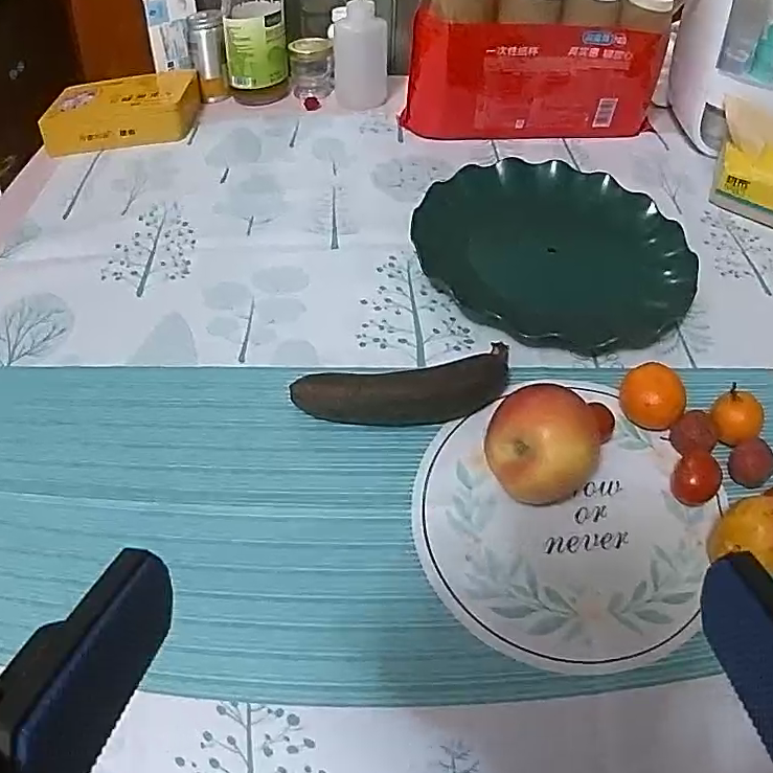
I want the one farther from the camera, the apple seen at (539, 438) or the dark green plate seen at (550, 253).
The dark green plate.
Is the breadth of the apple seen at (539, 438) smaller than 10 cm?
Yes.
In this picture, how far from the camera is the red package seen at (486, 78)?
59.4 cm.
